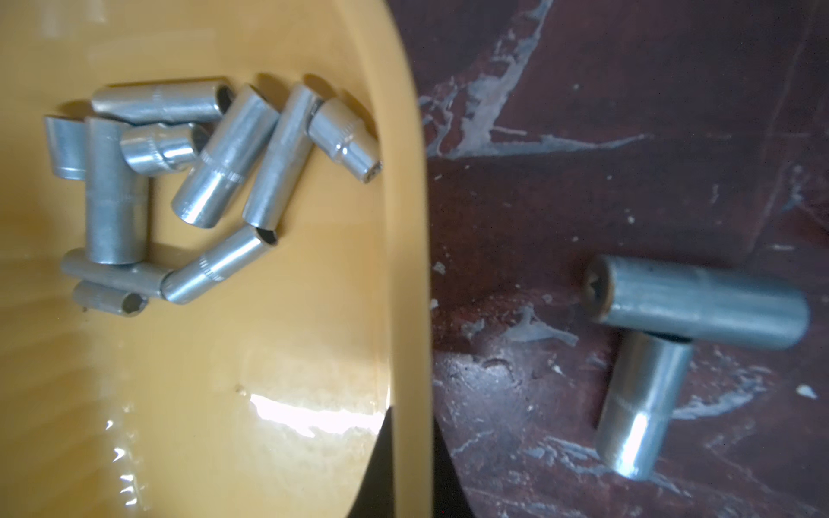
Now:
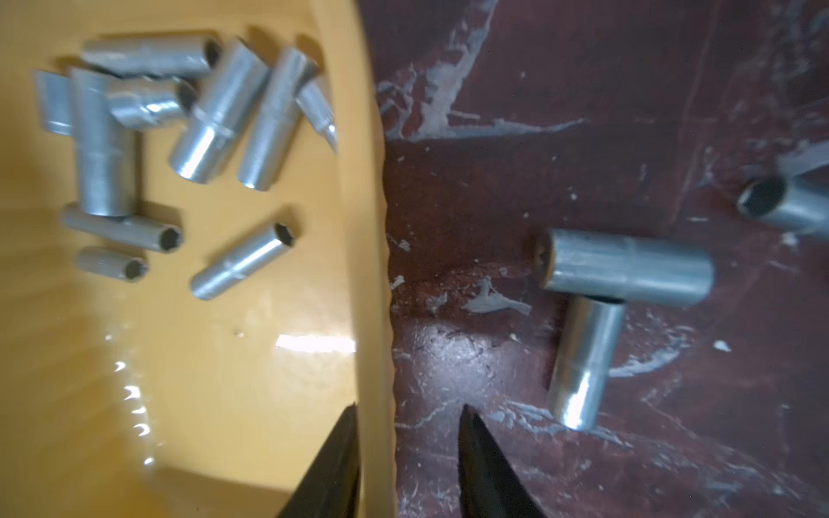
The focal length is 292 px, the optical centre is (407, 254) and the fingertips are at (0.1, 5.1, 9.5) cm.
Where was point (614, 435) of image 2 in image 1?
[670, 482]
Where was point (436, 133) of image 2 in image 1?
[477, 150]
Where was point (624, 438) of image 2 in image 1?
[683, 487]
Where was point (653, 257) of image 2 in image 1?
[732, 294]
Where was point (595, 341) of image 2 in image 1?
[655, 382]
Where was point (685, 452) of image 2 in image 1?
[757, 507]
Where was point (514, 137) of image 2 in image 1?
[564, 155]
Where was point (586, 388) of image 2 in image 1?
[643, 433]
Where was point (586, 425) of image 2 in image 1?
[643, 475]
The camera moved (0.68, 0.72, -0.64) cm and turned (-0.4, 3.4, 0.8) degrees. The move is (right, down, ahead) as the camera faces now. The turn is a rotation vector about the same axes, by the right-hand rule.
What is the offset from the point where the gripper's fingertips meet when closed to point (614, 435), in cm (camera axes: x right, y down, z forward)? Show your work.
In image 1: (670, 482)
Lens distortion: small
Without the rotation = (670, 482) rotated by (0.4, -3.4, -0.8) degrees = (642, 464)
Disparity in y = 464 - 435 = 29 px
Pixels from centre = 464 - 254 = 210 px
Depth = (focal length * move down - pixels from centre * move ahead) / disparity = (292 * 0.72 - 210 * (-0.64)) / 29 = (210.24 - (-134.4)) / 29 = 344.64 / 29 = 11.9 cm
Right of the camera ~ 8.5 cm
Down from the camera ~ 6.9 cm
From the fingertips = (right, down, depth) - fingertips = (8.5, 6.9, 11.9) - (0.1, 5.1, 9.5) = (8.4, 1.8, 2.4) cm
Between the fingers? no
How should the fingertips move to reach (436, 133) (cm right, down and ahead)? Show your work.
In image 1: (477, 150)
Lens distortion: small
Without the rotation = (477, 150) rotated by (0.4, -3.4, -0.8) degrees = (458, 148)
Disparity in x = 458 - 436 = 22 px
Pixels from centre = 458 - 407 = 51 px
Depth = (focal length * move right - pixels from centre * move ahead) / disparity = (292 * 0.68 - 51 * (-0.64)) / 22 = (198.56 - (-32.64)) / 22 = 231.2 / 22 = 10.5 cm
Right of the camera ~ 1.0 cm
Down from the camera ~ -4.1 cm
From the fingertips = (right, down, depth) - fingertips = (1.0, -4.1, 10.5) - (0.1, 5.1, 9.5) = (0.9, -9.2, 1.0) cm
Between the fingers? no
